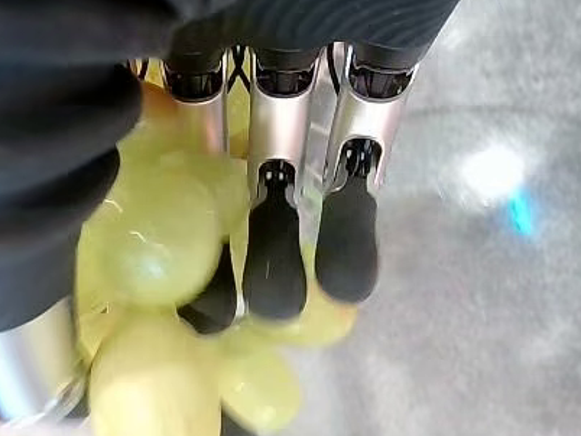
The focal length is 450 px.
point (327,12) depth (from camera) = 8 centimeters
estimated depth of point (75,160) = 5 centimeters
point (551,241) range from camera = 52 centimeters
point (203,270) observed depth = 9 centimeters
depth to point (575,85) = 49 centimeters
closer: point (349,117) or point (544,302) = Point (349,117)
